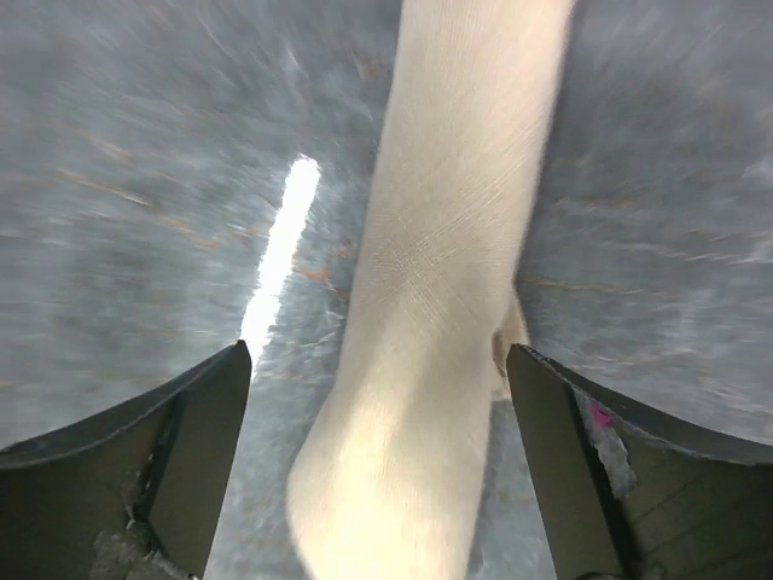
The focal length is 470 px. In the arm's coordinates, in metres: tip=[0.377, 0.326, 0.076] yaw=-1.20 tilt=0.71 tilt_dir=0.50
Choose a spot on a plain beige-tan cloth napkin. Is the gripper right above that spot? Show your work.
Plain beige-tan cloth napkin: pixel (384, 483)
Where the gripper would land: (390, 326)
Gap right in the image: about -0.002 m
Gap up in the image: about -0.067 m
Image right, in the arm's axes = (cos(yaw), sin(yaw)) = (cos(-1.20), sin(-1.20)) = (0.362, -0.932)
Image up, in the arm's axes = (-sin(yaw), cos(yaw)) = (0.932, 0.362)
Move = gap right * image right + gap up * image up = -0.002 * (0.362, -0.932) + (-0.067) * (0.932, 0.362) = (-0.063, -0.022) m
Goal = tip + move = (0.377, 0.326) + (-0.063, -0.022) = (0.314, 0.304) m
Length of the move = sqrt((-0.063)^2 + (-0.022)^2) = 0.067 m
Lined up (within 0.02 m)? 0.067 >= 0.02, so no
